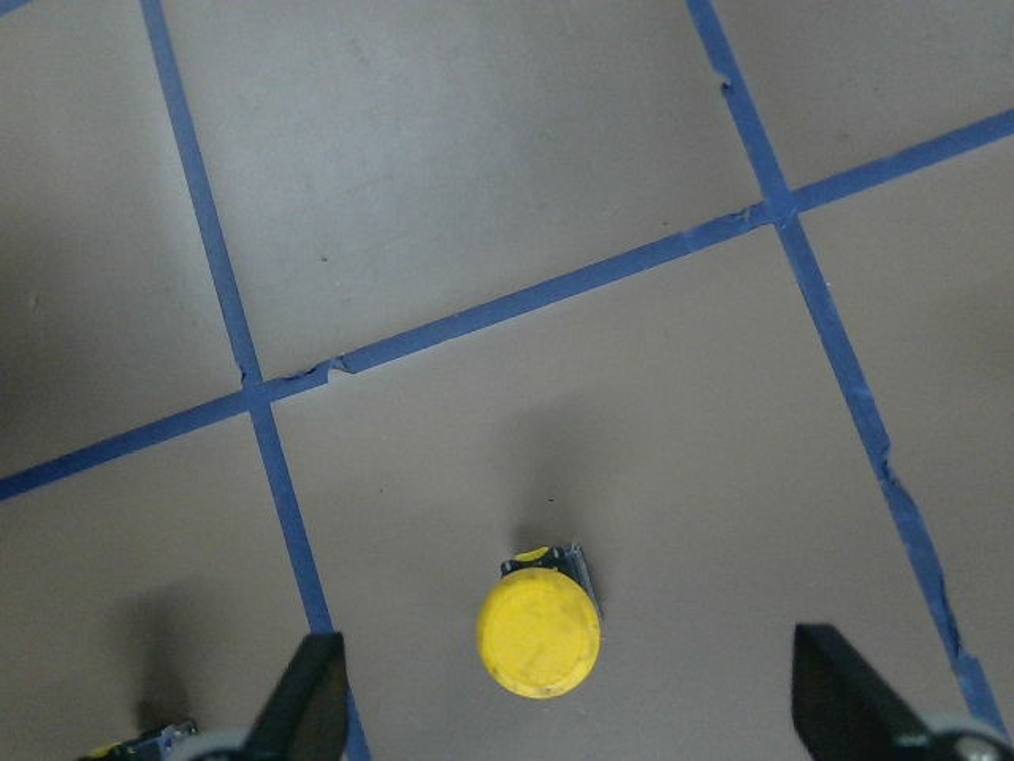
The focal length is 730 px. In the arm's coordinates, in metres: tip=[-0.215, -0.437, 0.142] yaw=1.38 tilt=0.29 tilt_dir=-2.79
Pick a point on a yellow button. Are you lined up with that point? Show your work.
Yellow button: at (536, 630)
Spot straight below the gripper: (585, 604)
Offset right in the image: about -0.015 m
Offset up in the image: about -0.008 m
Image right, in the arm's axes = (cos(yaw), sin(yaw)) = (cos(1.38), sin(1.38)) = (0.190, 0.982)
Image up, in the arm's axes = (-sin(yaw), cos(yaw)) = (-0.982, 0.190)
Move = offset right * image right + offset up * image up = -0.015 * (0.190, 0.982) + (-0.008) * (-0.982, 0.190) = (0.005, -0.016) m
New position = tip + move = (-0.215, -0.437) + (0.005, -0.016) = (-0.210, -0.453) m
Length of the move = sqrt(0.005^2 + (-0.016)^2) = 0.017 m
Lined up (within 0.02 m)? 0.017 < 0.02, so yes
